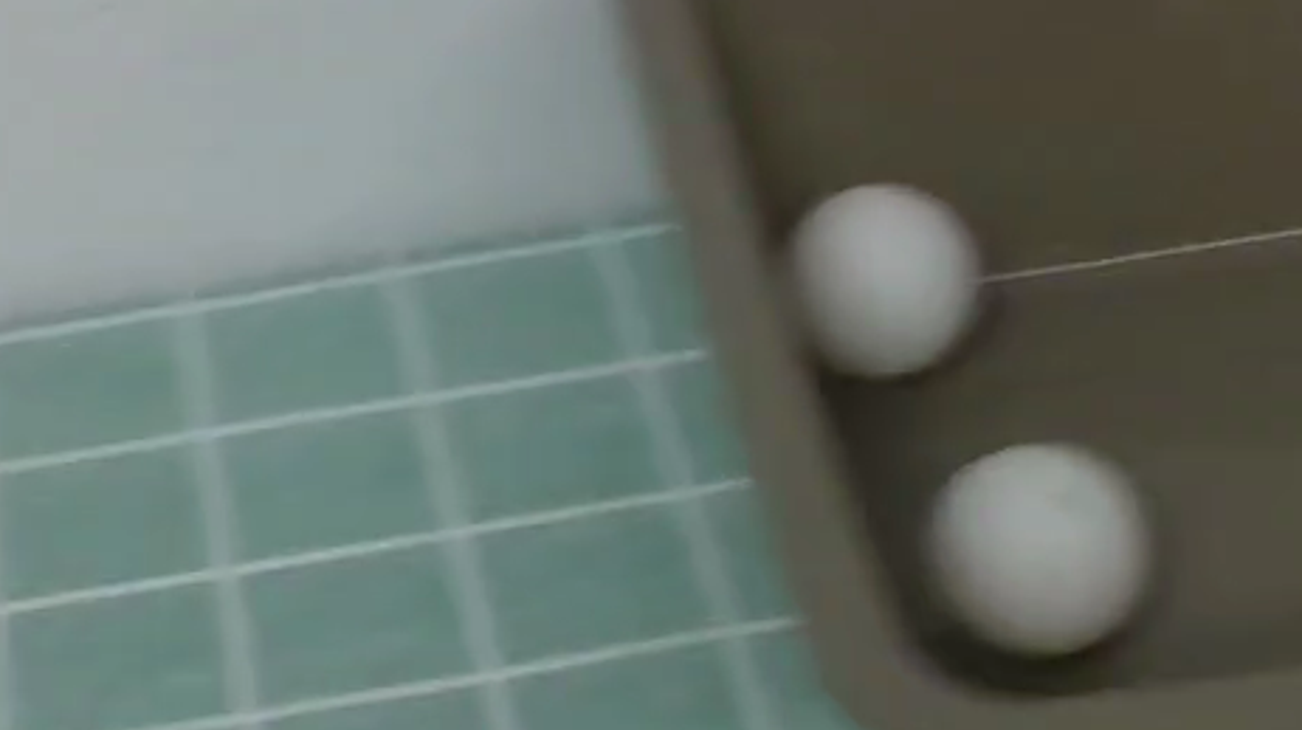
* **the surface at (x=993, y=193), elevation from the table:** 2.4 cm.
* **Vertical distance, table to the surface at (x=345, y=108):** 4.3 cm.
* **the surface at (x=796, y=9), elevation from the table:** 7.4 cm.
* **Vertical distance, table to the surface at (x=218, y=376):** 0.0 cm.
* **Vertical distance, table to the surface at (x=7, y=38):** 7.6 cm.
